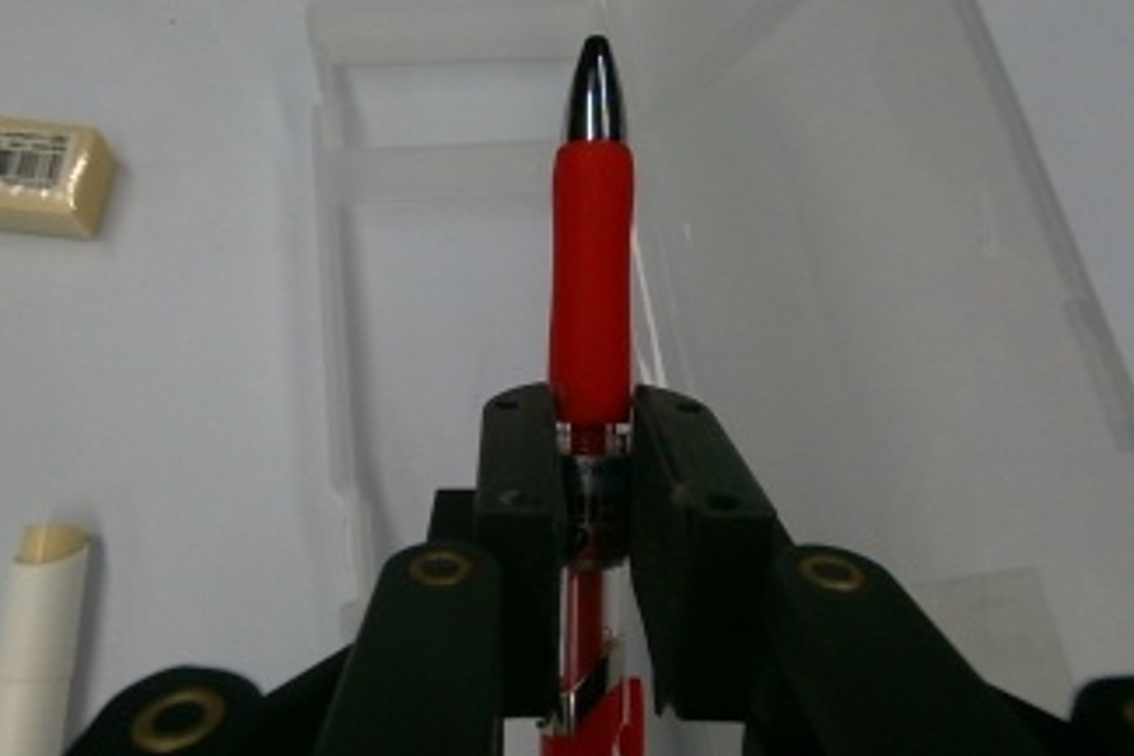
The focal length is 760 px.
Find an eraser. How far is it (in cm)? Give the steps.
Location: (15, 173)
Opposite edges: (11, 230), (24, 119)
Size in pixels = sqrt((24 - 11)^2 + (230 - 119)^2) = 112 px
Physical size: about 2.5 cm
Distance = focal length * physical size / size in pixels = 760 * 2.5 / 112 = 17.0 cm
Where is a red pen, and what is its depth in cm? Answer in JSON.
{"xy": [593, 733], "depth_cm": 8.1}
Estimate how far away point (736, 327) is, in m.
0.183
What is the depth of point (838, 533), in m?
0.169
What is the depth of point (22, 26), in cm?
19.2
